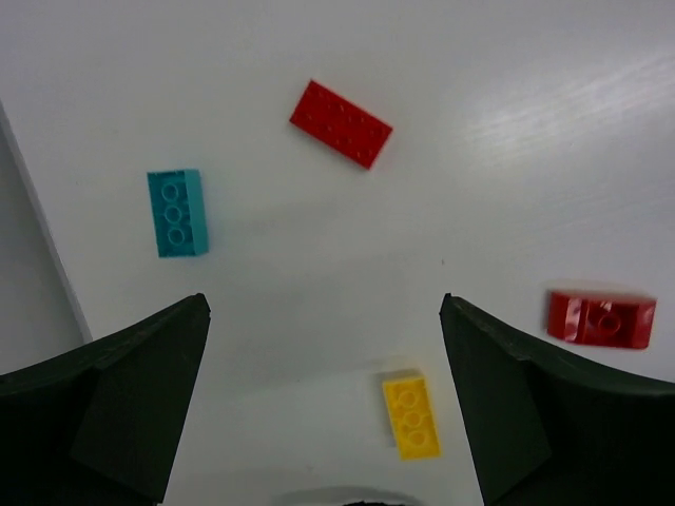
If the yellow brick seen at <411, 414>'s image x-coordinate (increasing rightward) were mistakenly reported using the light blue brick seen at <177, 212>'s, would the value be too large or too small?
too small

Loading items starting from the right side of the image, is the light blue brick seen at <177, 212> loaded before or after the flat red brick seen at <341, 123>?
after

